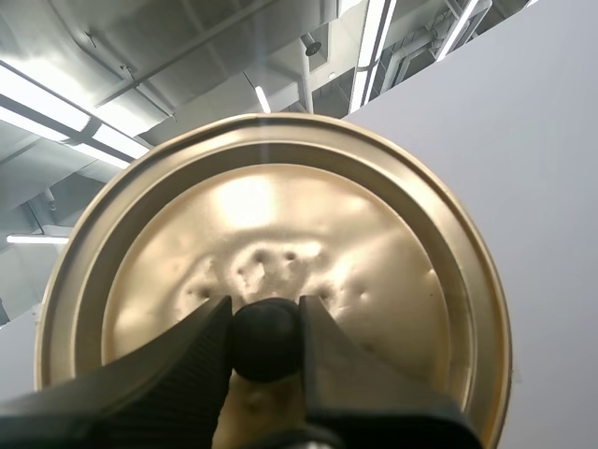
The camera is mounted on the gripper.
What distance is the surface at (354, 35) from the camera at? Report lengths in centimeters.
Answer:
292.7 centimeters
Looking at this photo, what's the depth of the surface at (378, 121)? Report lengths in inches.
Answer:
22.0 inches
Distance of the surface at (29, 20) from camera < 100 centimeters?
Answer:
no
